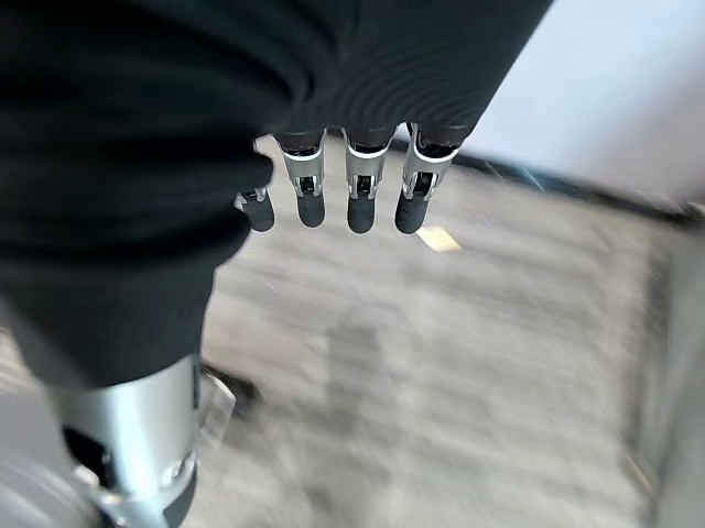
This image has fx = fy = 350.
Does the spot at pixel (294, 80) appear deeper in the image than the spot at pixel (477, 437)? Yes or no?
no

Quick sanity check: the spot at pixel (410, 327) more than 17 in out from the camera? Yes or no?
yes

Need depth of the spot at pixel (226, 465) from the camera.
20.4 in

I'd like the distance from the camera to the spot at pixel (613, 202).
24.3 in

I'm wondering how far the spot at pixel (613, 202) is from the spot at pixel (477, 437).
18.7 in

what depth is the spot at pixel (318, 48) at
2.5 in

